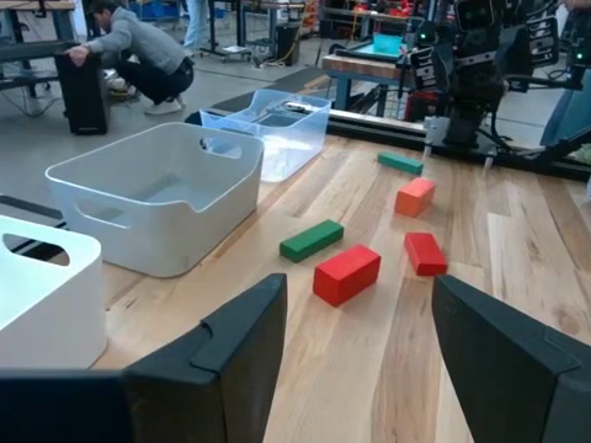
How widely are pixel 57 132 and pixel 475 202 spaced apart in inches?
144.62

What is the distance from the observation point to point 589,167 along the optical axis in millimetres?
628

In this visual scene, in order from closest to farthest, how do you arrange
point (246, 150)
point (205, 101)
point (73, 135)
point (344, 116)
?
point (246, 150) < point (344, 116) < point (73, 135) < point (205, 101)

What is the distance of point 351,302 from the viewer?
0.349 meters

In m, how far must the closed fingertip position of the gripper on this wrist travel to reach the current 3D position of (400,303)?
0.257

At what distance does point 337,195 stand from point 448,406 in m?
0.330

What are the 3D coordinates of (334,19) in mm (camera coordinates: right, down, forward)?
(430, -2206, 4323)

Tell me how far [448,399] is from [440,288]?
20.8 centimetres

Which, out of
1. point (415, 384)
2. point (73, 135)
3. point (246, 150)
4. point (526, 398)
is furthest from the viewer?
point (73, 135)

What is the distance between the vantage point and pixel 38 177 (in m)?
2.687

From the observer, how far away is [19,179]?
2.656 metres

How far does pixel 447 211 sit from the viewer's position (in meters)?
0.515

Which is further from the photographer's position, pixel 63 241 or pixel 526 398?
pixel 63 241

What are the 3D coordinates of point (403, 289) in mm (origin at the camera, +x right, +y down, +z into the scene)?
(101, 64, 366)

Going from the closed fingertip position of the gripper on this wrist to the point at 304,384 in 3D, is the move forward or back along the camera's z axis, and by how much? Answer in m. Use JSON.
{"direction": "forward", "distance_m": 0.165}

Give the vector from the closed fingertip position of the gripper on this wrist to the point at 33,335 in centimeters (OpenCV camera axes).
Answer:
(-16.0, 4.1, 11.7)

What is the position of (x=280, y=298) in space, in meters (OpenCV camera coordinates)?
(-0.003, 0.018, 0.092)

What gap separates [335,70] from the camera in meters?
1.700

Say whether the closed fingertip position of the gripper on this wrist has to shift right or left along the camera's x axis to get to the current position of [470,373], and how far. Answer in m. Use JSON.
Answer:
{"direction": "right", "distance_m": 0.018}

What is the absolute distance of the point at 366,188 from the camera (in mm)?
565

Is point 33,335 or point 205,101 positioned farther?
point 205,101

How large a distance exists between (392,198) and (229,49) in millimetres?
5001

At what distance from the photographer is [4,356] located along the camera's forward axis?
21.0 cm

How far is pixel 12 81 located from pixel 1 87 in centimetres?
10.2

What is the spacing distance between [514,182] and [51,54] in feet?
13.105

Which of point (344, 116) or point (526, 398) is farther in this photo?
point (344, 116)

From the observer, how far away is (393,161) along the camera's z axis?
2.100ft
